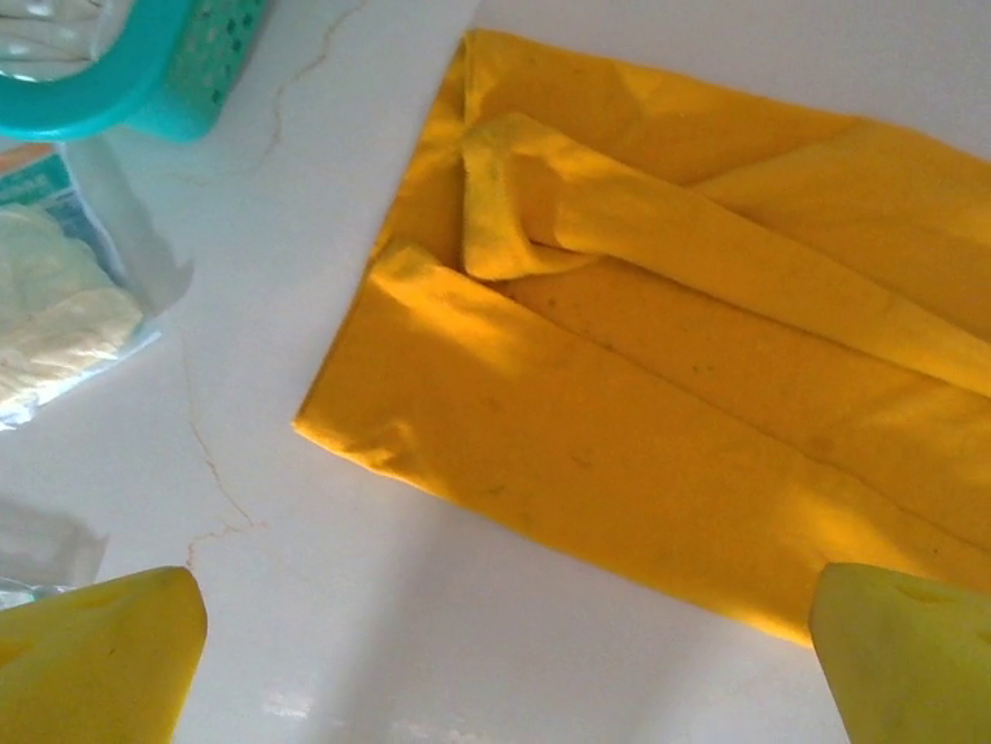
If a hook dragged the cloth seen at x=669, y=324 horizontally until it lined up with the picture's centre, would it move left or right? left
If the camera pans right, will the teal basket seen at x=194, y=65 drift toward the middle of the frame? no
